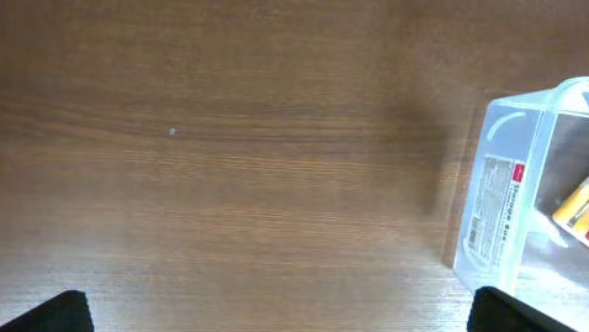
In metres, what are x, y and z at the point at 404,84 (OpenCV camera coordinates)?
(0.095, -0.070, 0.347)

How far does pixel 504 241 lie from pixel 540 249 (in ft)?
0.43

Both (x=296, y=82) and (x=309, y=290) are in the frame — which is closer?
(x=296, y=82)

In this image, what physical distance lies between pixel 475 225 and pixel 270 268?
0.18m

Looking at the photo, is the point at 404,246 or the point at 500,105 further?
the point at 404,246

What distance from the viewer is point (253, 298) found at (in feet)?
1.20

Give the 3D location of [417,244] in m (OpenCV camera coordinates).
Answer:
(0.111, 0.072, 0.366)

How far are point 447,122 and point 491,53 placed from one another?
0.07 m

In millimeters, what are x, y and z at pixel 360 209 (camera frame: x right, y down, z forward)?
(59, 39, 359)

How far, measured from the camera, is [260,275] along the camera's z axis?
0.36 m

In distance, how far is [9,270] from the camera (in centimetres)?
35.0

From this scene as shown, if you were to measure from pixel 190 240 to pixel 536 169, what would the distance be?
27.4cm

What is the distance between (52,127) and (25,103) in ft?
0.10

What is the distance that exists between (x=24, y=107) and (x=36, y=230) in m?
0.11

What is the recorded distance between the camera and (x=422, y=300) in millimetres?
373

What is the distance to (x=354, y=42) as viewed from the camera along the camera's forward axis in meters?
0.34

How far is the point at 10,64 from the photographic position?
32.9 cm

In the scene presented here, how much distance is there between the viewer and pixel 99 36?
0.33 metres

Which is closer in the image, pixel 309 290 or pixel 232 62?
pixel 232 62

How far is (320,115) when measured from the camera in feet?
1.14

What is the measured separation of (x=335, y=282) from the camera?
14.42 inches
